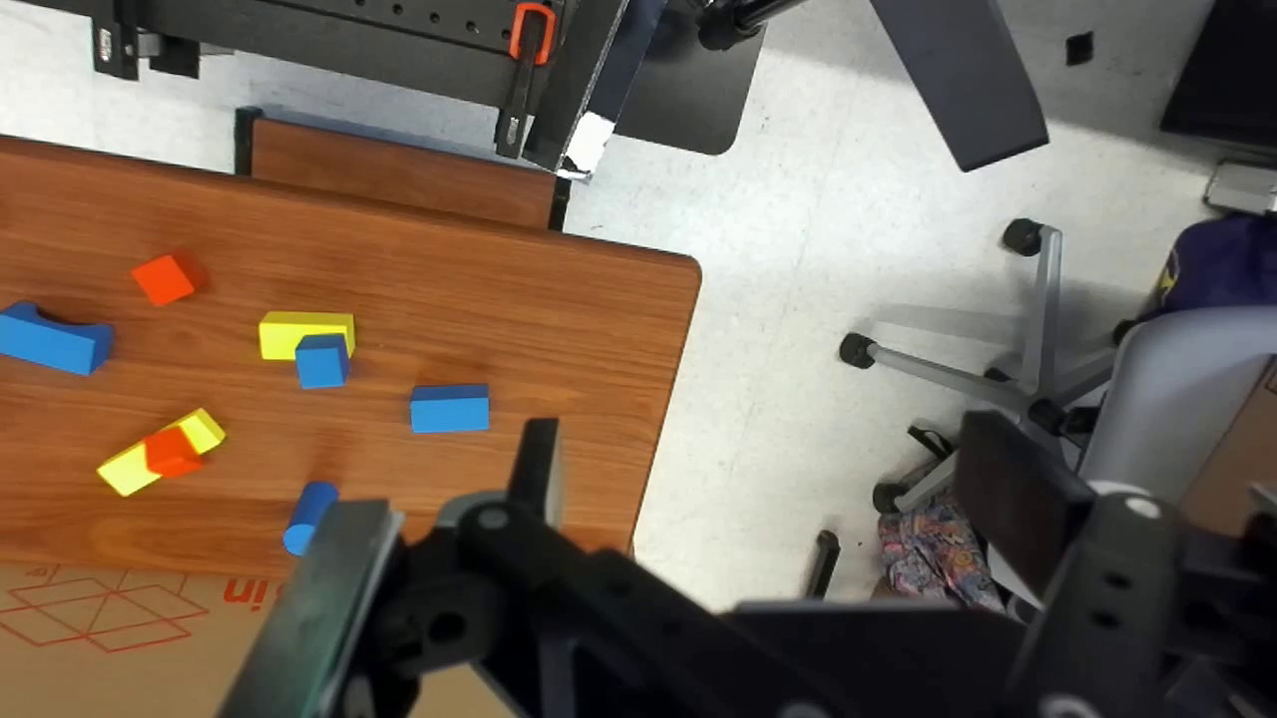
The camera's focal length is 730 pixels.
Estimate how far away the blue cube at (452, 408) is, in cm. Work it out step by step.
Actual size ≈ 5.9 cm
Opposite edges: (410, 410), (488, 407)
Size in pixels = sqrt((488 - 410)^2 + (410 - 407)^2) = 78 px
Distance = focal length * actual size / size in pixels = 730 * 5.9 / 78 = 55.2 cm
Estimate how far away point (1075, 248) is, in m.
1.47
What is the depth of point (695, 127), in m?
0.58
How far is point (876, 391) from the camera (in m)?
1.53
